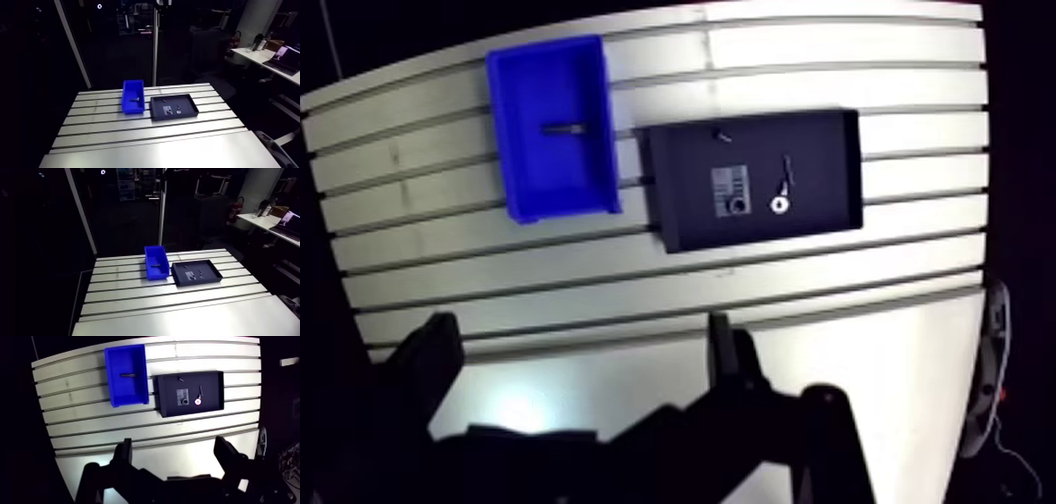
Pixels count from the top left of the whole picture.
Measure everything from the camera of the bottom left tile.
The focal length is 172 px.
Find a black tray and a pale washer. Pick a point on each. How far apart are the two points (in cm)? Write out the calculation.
Black tray: at (211, 382), depth ≈ 50.8 cm
Pale washer: at (197, 402), depth ≈ 52.3 cm
Offset in the image plane ≈ 7.8 cm
Depth offset = 52.3 - 50.8 = 1.5 cm
Distance = √(offset in the image plane² + depth offset²) = √(7.8² + 1.5²) = 7.9 cm
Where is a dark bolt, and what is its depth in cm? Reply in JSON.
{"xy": [128, 375], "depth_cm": 48.4}
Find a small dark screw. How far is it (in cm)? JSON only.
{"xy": [199, 391], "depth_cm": 51.5}
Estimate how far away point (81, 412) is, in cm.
52.7
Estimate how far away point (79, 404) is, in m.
0.522
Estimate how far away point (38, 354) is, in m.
1.217
